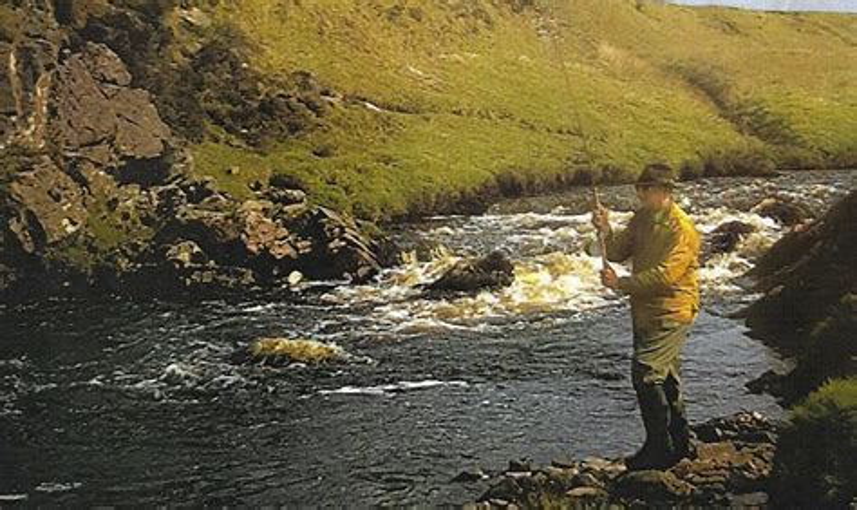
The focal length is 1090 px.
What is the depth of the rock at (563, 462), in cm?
1501.2
